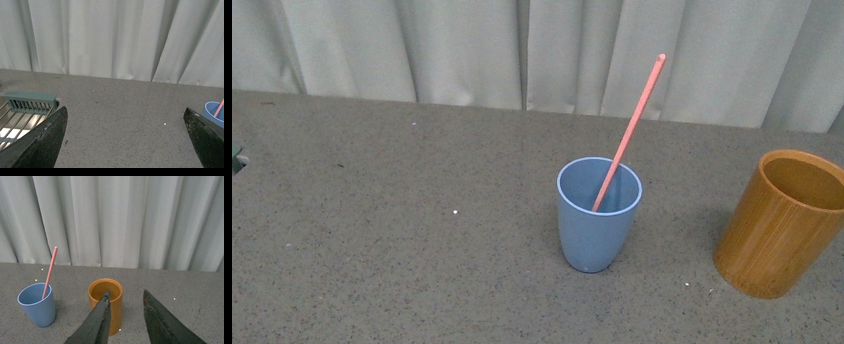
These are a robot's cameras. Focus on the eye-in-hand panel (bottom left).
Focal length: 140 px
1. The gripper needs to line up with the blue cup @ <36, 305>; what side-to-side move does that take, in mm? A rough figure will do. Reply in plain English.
For the fingers to line up with the blue cup @ <36, 305>, the hand should shift 189 millimetres to the left.
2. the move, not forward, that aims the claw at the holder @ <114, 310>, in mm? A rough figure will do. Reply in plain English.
The gripper is lined up with the holder @ <114, 310> once it moves 4 millimetres to the left and 186 millimetres down.
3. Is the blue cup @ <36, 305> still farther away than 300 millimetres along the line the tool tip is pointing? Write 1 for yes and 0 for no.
0
